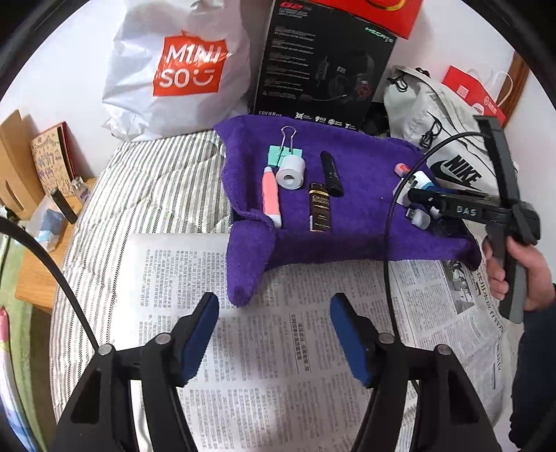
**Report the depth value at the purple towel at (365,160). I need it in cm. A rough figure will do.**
31 centimetres

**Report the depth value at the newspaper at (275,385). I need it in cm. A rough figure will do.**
13 centimetres

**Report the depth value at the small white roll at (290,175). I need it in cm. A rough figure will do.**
22 centimetres

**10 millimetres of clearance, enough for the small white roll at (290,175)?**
no

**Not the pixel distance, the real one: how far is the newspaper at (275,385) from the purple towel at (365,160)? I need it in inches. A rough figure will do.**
13 inches

